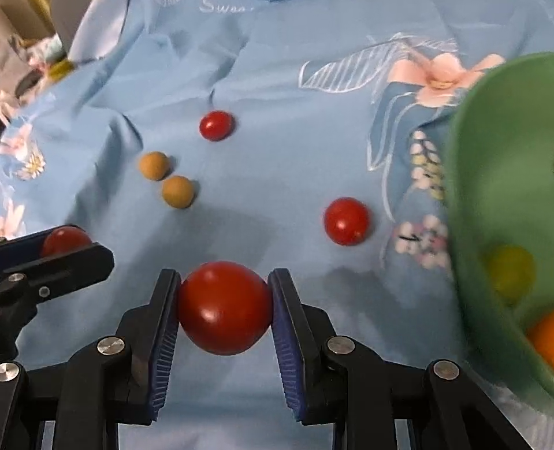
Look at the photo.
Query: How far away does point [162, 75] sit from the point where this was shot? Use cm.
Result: 41
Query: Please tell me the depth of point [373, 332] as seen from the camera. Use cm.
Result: 18
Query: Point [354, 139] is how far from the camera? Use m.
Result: 0.26
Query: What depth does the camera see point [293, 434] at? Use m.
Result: 0.14
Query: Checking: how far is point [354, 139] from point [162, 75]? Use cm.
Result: 28
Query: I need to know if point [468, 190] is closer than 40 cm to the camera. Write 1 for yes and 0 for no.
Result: 1
